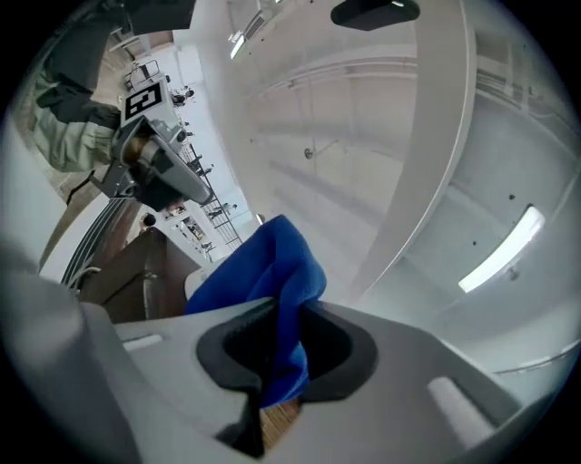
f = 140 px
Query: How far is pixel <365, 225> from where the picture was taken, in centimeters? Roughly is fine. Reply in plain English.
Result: The camera is separated from pixel <365, 225> by 265 cm.
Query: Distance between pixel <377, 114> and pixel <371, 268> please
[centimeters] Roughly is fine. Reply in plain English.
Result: Pixel <377, 114> and pixel <371, 268> sit about 218 cm from each other.
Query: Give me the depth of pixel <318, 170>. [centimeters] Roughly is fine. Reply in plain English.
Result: From the lens, pixel <318, 170> is about 298 cm away.
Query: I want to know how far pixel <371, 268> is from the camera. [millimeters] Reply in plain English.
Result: The camera is separated from pixel <371, 268> by 1197 mm.
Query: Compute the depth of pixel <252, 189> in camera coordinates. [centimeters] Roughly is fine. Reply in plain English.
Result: In camera coordinates, pixel <252, 189> has a depth of 535 cm.
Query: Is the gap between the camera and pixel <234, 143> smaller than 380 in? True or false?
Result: True.
